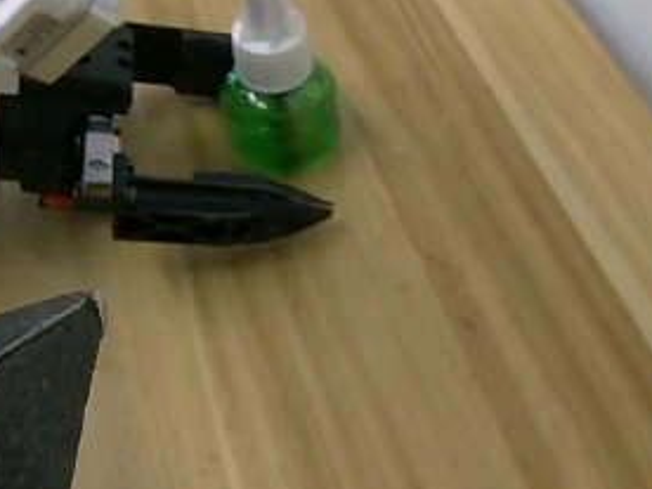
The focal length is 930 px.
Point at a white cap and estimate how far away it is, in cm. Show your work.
Pixel: (275, 57)
Endpoints: (232, 32), (305, 27)
Apparent size = √((305 − 232)² + (32 − 27)²) = 73 px
Real size ≈ 2.6 cm
Depth = focal length × real size / apparent size = 930 × 2.6 / 73 = 33.1 cm
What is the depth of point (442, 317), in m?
0.30
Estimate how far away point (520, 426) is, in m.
0.28
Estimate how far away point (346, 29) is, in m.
0.39
